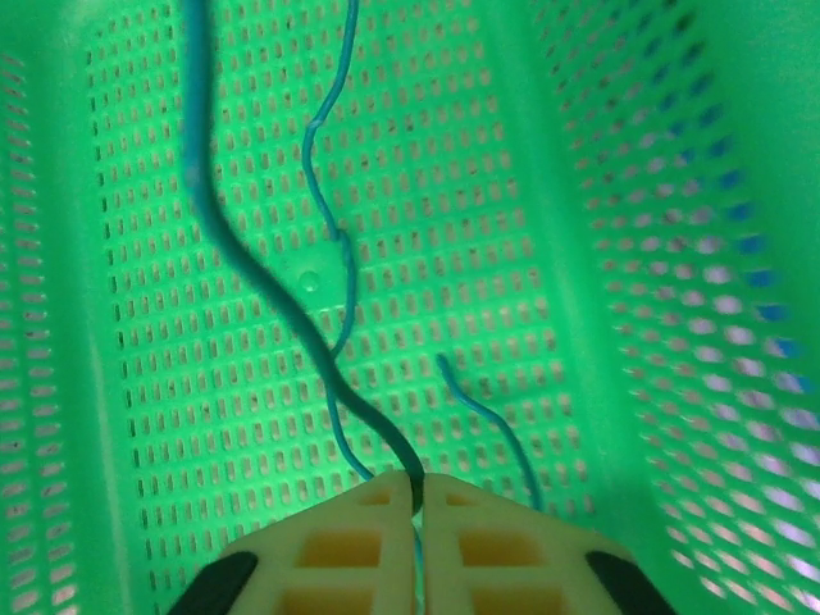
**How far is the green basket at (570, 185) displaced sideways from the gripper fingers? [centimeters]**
right by 5.4 centimeters

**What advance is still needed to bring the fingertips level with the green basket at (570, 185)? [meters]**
around 0.111 meters

